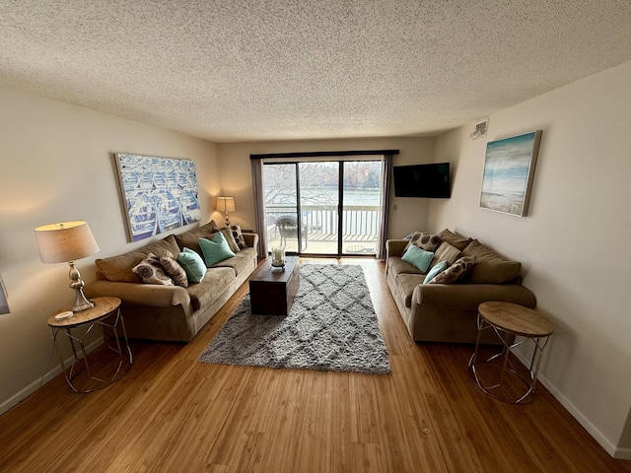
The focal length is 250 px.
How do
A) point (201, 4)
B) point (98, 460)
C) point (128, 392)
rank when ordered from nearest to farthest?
1. point (201, 4)
2. point (98, 460)
3. point (128, 392)

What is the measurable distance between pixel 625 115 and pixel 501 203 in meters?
1.18

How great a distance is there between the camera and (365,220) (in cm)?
539

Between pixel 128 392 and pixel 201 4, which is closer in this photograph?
pixel 201 4

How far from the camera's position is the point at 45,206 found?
2.10 metres

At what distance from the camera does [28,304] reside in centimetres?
199

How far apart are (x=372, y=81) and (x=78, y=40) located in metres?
1.72

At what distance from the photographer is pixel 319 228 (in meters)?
5.52

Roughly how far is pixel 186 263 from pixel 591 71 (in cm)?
387

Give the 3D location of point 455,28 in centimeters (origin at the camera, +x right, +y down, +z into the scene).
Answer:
(66, -98, 120)

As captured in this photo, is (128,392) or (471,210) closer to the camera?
(128,392)

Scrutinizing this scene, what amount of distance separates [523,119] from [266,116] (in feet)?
8.51

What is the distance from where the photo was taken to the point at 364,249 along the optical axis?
550 centimetres

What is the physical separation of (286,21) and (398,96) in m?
1.43

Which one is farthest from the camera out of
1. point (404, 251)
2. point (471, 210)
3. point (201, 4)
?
point (404, 251)

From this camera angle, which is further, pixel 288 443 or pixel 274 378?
pixel 274 378

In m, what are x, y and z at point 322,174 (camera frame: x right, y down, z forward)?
(0.15, -1.22, 5.05)

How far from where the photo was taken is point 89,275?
8.18 feet

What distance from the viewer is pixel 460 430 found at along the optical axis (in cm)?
171

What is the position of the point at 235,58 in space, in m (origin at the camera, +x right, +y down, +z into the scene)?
(-0.47, -1.04, 1.49)

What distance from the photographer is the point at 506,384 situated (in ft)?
6.79

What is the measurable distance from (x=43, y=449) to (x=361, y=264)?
4208 millimetres

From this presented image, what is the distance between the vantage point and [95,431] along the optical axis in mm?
1709
